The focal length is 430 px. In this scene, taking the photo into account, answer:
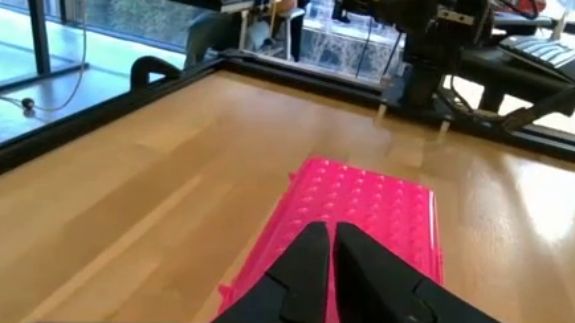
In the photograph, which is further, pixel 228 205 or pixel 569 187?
pixel 569 187

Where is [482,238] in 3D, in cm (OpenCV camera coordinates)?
(20.3, 8.1, 44.0)

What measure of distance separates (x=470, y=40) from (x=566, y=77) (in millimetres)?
475

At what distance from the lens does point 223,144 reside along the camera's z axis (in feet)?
1.752

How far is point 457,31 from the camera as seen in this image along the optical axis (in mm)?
542

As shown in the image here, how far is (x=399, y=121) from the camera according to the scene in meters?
0.720

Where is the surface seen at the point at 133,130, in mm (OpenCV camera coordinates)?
(-190, -38, 531)

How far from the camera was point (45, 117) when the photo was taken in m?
2.382

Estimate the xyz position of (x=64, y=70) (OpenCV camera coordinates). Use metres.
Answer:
(-1.549, -0.629, 2.988)

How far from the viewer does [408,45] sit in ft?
2.306

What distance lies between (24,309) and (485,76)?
3.142 feet

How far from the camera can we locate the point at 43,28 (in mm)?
2783

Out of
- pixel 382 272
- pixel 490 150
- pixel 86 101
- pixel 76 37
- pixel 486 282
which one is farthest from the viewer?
pixel 76 37

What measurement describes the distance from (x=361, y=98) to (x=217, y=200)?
422mm

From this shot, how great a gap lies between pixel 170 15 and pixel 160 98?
3438 mm

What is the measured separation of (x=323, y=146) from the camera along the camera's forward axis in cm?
57.9

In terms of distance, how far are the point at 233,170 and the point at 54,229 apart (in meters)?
0.193

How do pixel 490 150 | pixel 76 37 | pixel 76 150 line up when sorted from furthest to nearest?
pixel 76 37 → pixel 490 150 → pixel 76 150

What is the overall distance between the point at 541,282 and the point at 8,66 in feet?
11.026

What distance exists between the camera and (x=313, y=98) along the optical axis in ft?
2.447

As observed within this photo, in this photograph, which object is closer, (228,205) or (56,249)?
(56,249)

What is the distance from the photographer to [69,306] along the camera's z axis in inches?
11.19

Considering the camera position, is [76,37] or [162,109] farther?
[76,37]
